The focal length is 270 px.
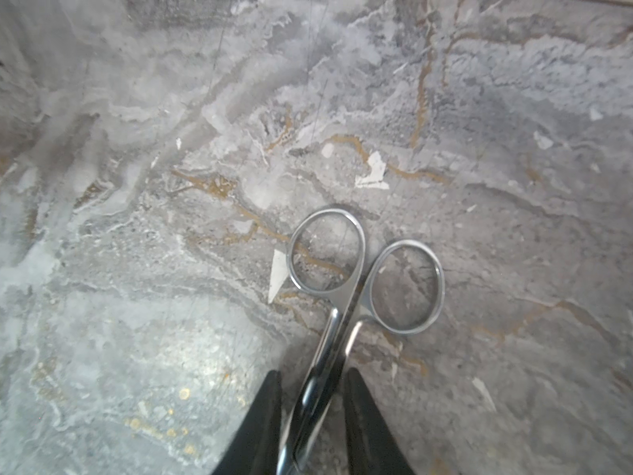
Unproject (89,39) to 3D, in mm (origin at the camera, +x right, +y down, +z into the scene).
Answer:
(-93, -76, 105)

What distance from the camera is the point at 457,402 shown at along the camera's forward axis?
96 mm

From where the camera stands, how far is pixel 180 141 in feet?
0.337

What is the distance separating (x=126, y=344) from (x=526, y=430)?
15.0cm

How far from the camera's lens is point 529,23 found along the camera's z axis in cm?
9.6

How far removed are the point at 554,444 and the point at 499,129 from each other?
105mm

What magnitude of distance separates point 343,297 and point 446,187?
53mm

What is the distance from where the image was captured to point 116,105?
104 millimetres

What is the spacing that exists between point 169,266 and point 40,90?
3.49 inches

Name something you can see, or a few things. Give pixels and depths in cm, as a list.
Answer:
- small steel scissors (328, 341): 9.9 cm

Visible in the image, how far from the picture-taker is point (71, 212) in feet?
0.345

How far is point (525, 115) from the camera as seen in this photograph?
0.313 feet

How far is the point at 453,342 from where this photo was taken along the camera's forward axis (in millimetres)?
96

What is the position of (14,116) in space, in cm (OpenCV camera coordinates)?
(-12.6, -4.8, 10.7)

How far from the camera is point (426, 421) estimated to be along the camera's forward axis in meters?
0.097
